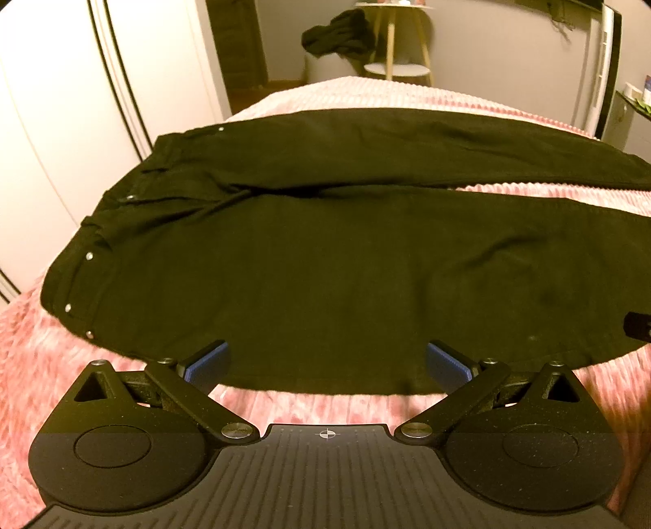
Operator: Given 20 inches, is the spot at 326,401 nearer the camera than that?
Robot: yes
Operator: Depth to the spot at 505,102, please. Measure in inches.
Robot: 56.2 inches
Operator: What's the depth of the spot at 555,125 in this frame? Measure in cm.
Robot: 43.4 centimetres
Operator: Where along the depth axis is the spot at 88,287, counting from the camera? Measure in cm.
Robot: 24.2 centimetres
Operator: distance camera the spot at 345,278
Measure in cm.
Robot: 25.4 centimetres
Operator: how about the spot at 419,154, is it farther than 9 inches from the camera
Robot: yes
